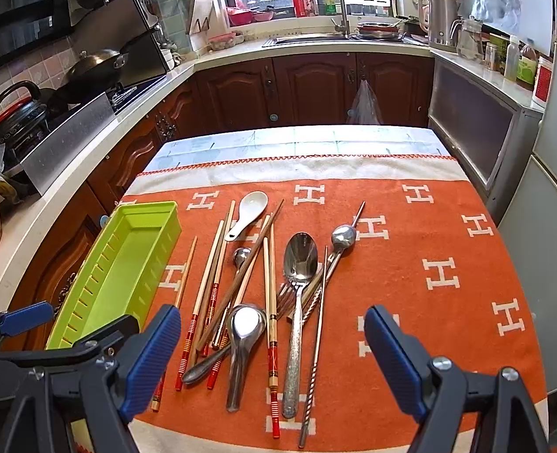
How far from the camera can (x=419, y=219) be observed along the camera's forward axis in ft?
1.13

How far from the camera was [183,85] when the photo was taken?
0.94m

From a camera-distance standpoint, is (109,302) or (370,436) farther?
(109,302)

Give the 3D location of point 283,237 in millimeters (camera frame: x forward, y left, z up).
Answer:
(355, -6, -14)

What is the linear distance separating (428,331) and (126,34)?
1340 mm

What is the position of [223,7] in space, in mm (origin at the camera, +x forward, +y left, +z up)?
(1177, 317, 1305)

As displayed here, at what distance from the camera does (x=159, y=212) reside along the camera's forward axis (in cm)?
38.1

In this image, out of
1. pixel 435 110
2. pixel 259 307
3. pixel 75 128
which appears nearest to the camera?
pixel 259 307

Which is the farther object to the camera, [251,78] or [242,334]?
[251,78]

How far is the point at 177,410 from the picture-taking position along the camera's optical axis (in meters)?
0.21

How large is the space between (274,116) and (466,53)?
0.96m

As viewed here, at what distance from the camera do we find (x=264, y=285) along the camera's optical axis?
0.31 meters

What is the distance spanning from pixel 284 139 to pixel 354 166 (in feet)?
0.58

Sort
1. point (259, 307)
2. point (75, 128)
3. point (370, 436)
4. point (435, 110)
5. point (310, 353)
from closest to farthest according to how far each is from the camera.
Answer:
point (370, 436), point (310, 353), point (259, 307), point (75, 128), point (435, 110)

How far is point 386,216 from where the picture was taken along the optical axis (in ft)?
1.17

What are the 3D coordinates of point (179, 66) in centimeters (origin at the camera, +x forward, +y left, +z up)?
(103.6, 45.8, 75.3)

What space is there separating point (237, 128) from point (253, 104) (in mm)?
150

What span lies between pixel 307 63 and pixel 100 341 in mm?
1193

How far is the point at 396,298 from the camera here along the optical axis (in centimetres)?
27.1

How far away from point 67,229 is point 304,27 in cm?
157.0

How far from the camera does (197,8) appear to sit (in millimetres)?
953

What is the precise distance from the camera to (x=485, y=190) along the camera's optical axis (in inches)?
26.95
